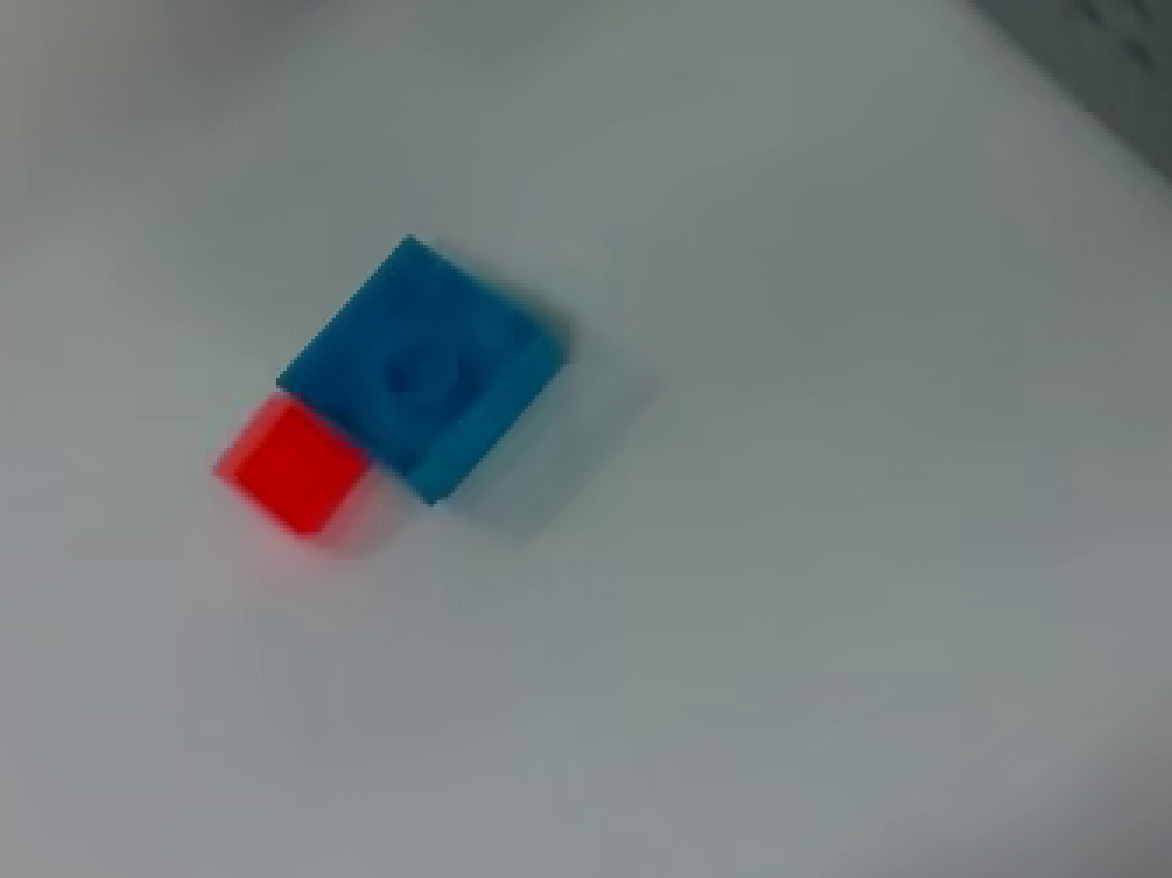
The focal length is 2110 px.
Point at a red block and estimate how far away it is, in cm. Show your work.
Position in the image: (292, 463)
Endpoints: (247, 430), (342, 502)
Size in pixels = sqrt((342 - 247)^2 + (502 - 430)^2) = 119 px
Actual size: about 1.8 cm
Depth = focal length * actual size / size in pixels = 2110 * 1.8 / 119 = 31.9 cm
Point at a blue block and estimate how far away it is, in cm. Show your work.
Position in the image: (432, 358)
Endpoints: (361, 441), (491, 290)
Size in pixels = sqrt((491 - 361)^2 + (441 - 290)^2) = 199 px
Actual size: about 3.1 cm
Depth = focal length * actual size / size in pixels = 2110 * 3.1 / 199 = 32.9 cm
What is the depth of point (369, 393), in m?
0.324
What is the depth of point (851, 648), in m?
0.290
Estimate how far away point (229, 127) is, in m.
0.373
